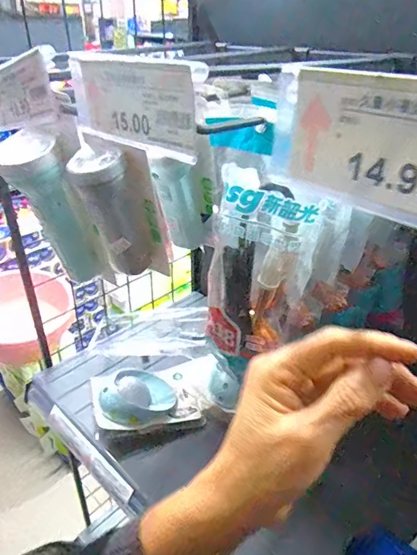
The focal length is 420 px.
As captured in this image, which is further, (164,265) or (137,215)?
(164,265)

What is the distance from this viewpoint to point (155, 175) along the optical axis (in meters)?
0.394

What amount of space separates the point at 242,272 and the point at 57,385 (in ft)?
1.350

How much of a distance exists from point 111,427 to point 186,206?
0.970ft

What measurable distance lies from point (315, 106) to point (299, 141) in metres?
0.014

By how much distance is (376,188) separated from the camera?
141 millimetres

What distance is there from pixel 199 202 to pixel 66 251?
19.3cm

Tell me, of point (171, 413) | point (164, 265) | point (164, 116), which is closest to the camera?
point (164, 116)

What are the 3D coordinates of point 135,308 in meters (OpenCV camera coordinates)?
(-0.131, 0.056, 0.752)

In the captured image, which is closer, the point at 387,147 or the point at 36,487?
the point at 387,147

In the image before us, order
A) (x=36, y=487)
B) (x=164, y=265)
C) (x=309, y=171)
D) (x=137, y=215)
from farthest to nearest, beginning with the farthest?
(x=36, y=487) → (x=164, y=265) → (x=137, y=215) → (x=309, y=171)

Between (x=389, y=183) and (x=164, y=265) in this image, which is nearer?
(x=389, y=183)

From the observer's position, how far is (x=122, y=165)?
348 millimetres

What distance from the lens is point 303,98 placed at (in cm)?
15.0

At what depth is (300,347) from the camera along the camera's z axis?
0.778ft

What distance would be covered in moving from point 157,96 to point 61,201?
29.9 centimetres

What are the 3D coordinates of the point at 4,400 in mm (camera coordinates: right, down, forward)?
(-1096, 662, 2260)

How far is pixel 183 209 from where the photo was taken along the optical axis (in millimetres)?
434

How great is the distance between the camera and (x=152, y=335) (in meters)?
0.709

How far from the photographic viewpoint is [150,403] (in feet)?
1.824

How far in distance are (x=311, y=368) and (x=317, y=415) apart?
2.8 centimetres

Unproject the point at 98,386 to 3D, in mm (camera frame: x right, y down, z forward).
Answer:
(-146, 145, 558)

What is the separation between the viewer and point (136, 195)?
0.372 meters
